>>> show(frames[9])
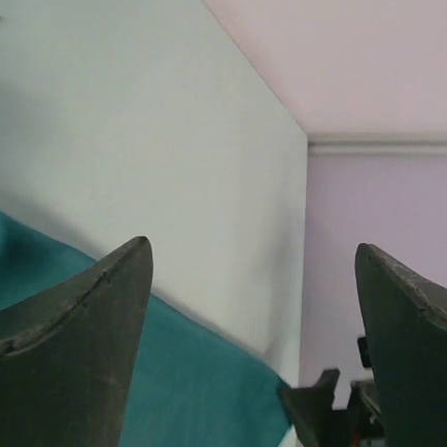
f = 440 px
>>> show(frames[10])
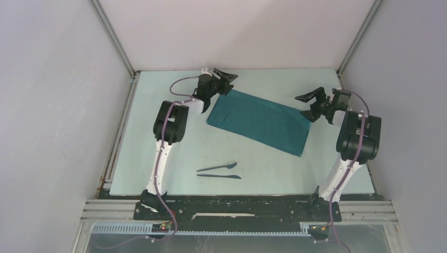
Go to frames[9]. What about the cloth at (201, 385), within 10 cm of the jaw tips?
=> no
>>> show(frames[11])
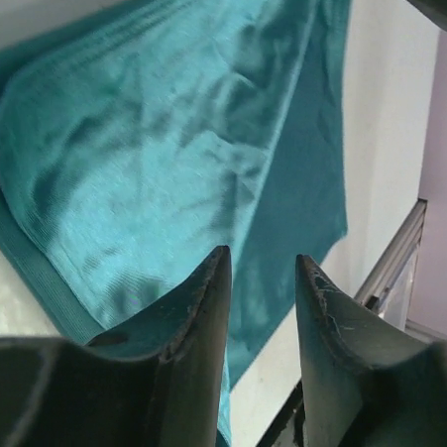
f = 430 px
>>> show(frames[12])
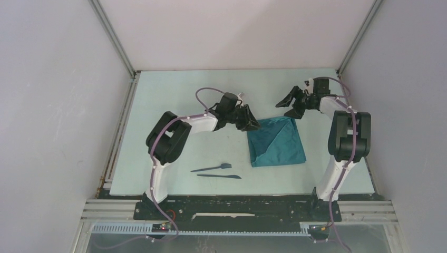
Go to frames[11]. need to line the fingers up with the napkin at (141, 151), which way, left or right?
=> left
